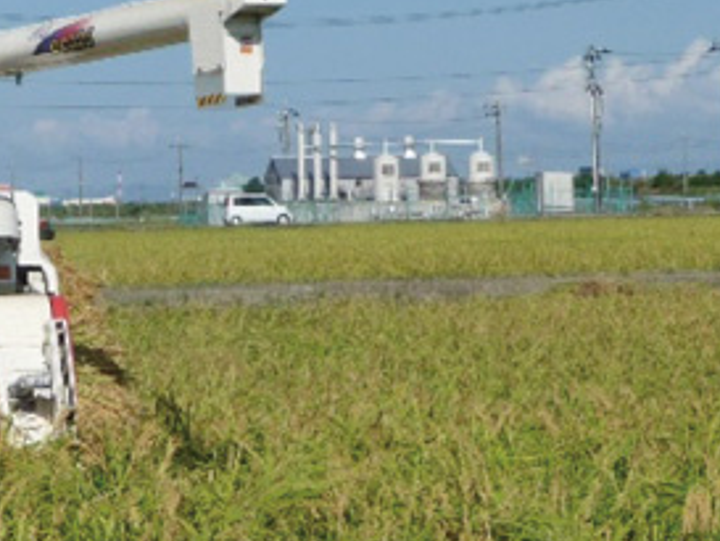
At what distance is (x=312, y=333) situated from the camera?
1874 centimetres

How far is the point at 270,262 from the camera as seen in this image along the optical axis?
4213cm

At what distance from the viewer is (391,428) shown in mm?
8909

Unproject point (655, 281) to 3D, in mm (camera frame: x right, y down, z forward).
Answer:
(4689, 176, 33217)

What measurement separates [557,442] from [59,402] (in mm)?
2667

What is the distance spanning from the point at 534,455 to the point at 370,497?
4.20ft

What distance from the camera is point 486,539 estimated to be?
19.6 feet

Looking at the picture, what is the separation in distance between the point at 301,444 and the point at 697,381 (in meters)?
5.36

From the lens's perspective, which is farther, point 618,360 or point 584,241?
point 584,241

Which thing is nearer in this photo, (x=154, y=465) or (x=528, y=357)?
(x=154, y=465)

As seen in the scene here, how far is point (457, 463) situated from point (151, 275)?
102 feet

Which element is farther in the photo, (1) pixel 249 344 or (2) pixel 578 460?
(1) pixel 249 344

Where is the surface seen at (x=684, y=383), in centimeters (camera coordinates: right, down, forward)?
(198, 70, 1279)

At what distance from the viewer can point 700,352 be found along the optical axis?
1486 centimetres

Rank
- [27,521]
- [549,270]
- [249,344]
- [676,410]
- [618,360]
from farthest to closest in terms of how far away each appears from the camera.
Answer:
1. [549,270]
2. [249,344]
3. [618,360]
4. [676,410]
5. [27,521]

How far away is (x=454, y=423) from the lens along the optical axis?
9140 millimetres

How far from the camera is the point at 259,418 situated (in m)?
9.73

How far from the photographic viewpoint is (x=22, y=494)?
20.1 feet

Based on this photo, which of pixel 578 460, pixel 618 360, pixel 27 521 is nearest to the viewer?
pixel 27 521

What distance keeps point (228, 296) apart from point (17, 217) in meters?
22.6

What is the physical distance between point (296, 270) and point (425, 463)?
31.6m

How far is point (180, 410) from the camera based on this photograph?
9417 millimetres

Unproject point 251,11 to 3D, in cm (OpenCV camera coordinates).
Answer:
(-40, -95, 756)
